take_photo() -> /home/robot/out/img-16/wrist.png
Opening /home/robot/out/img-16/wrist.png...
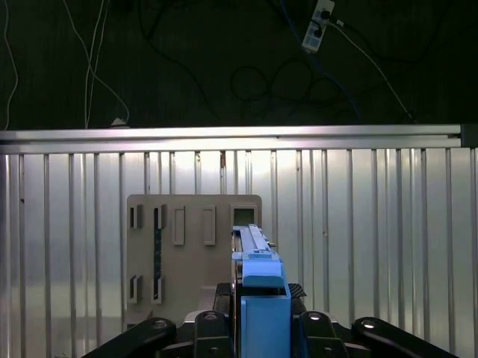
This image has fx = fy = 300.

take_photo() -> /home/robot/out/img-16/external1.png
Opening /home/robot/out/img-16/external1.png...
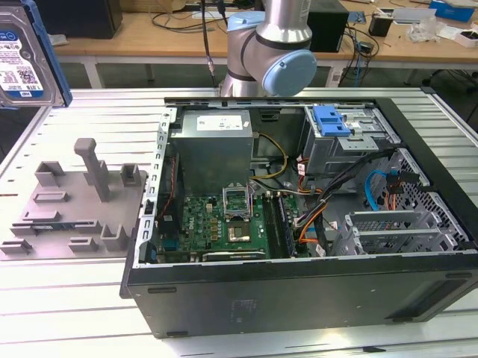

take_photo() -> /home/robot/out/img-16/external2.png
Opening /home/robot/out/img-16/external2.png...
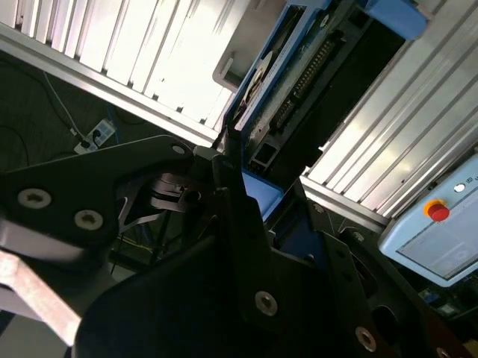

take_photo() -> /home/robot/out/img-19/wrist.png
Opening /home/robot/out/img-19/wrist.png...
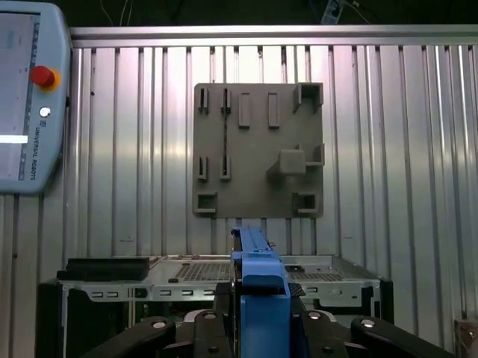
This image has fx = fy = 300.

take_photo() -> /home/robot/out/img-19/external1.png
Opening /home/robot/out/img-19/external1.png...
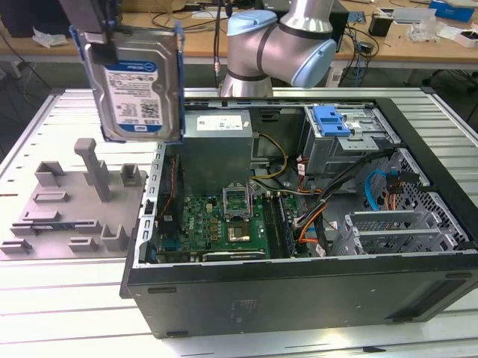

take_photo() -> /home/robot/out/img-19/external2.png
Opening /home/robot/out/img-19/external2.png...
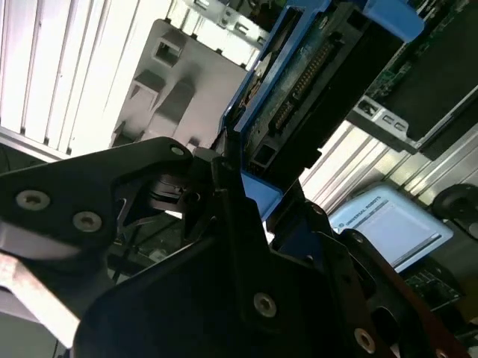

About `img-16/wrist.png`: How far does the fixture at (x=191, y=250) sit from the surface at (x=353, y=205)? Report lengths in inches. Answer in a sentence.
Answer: The surface at (x=353, y=205) and the fixture at (x=191, y=250) are 10.4 inches apart.
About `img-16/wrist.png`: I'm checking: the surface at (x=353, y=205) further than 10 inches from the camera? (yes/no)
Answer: Yes.
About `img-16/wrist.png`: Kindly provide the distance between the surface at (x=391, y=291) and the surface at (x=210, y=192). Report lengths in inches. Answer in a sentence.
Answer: The vector from the surface at (x=391, y=291) to the surface at (x=210, y=192) has a length of 12.8 inches.
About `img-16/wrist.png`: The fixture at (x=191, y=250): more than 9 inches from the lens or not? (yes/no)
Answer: Yes.
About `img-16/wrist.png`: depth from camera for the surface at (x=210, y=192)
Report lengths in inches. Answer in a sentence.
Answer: The z-distance from the camera to the surface at (x=210, y=192) is 18.3 inches.
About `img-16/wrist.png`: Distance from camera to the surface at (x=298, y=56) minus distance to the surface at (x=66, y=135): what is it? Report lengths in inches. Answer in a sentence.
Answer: Measured from the camera, the surface at (x=298, y=56) sits behind the surface at (x=66, y=135) by 32.9 inches.
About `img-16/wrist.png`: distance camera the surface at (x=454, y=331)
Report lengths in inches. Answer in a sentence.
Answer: The surface at (x=454, y=331) is at a depth of 18.2 inches.
